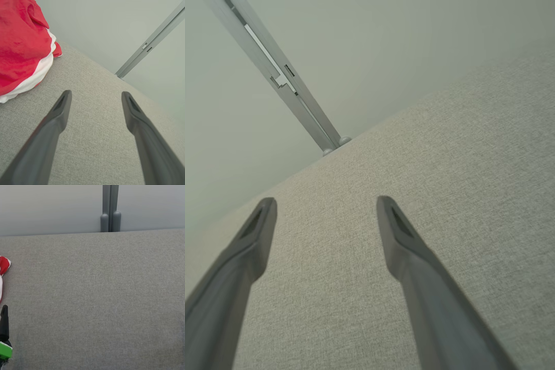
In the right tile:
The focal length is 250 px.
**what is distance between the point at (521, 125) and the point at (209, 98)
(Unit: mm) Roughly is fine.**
631

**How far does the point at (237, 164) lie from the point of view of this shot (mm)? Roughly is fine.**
669

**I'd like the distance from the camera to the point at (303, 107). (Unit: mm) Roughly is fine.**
631

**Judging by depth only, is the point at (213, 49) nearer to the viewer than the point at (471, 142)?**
No

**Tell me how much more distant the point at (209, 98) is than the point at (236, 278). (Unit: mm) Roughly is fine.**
495

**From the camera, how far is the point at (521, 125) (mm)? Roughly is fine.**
262

